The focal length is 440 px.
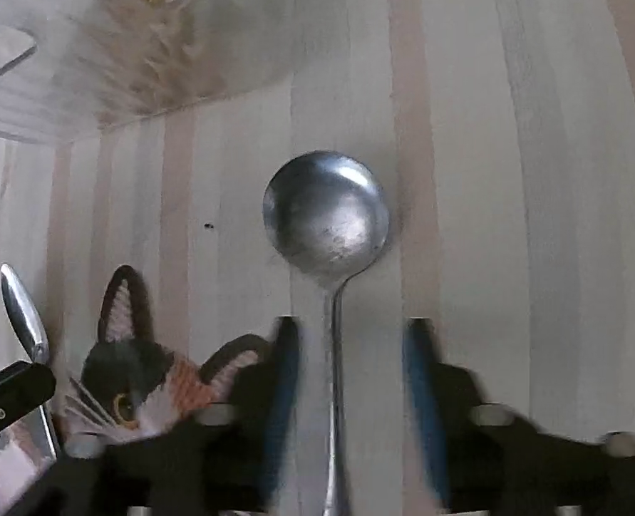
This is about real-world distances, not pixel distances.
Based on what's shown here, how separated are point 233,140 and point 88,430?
0.149m

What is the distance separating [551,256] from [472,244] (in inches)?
0.97

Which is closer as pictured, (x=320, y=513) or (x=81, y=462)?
(x=81, y=462)

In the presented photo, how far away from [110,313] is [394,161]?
5.14 inches

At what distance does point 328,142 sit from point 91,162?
115 mm

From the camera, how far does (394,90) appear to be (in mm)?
134

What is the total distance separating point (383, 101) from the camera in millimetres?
135

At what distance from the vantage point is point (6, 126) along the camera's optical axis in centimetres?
15.3

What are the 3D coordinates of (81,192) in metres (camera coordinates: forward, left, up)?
(0.181, 0.110, 0.028)

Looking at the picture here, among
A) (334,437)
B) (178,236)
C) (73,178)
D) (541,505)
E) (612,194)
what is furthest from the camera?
(73,178)

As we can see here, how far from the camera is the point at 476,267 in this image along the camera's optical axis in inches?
4.90

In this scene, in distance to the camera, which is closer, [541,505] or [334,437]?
[541,505]

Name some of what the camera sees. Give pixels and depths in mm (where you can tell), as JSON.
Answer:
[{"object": "clear utensil holder", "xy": [70, 49]}, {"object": "round-bowled spoon", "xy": [327, 220], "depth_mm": 132}, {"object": "striped desk", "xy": [569, 163], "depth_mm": 115}]

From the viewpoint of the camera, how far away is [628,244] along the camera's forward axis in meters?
0.108

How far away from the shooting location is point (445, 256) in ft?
0.419

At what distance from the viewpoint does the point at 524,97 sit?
120 mm

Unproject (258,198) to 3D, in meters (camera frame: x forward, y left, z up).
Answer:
(0.149, 0.020, 0.020)

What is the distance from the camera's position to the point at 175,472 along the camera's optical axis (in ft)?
0.228
